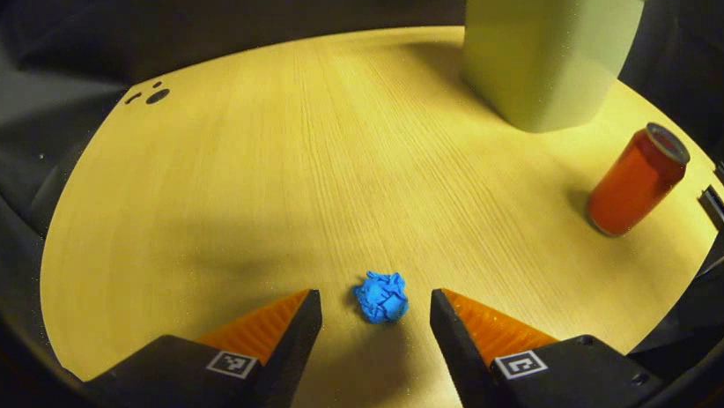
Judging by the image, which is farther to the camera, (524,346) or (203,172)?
(203,172)

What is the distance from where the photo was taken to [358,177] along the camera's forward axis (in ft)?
0.846

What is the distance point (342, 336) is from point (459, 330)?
0.094 metres

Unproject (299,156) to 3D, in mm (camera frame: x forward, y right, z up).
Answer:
(279, -64, 54)

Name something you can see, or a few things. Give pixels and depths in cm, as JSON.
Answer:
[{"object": "bin", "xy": [546, 30], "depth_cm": 17.5}, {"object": "crumpled paper", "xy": [381, 297], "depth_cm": 17.1}]

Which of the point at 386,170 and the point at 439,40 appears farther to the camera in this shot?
the point at 439,40

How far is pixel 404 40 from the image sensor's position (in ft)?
1.513

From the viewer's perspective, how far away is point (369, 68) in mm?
395

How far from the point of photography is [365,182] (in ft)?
0.831

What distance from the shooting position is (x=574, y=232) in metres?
0.202

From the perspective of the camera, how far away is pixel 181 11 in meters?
0.315

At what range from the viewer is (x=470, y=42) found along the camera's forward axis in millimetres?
300

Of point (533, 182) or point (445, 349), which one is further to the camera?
point (533, 182)

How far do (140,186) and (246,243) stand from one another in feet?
0.601

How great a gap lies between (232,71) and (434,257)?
1.591 ft

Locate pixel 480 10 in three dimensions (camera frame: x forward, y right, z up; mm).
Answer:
(244, 146, 264)

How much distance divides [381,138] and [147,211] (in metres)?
0.272

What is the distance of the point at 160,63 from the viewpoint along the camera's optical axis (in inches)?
16.34
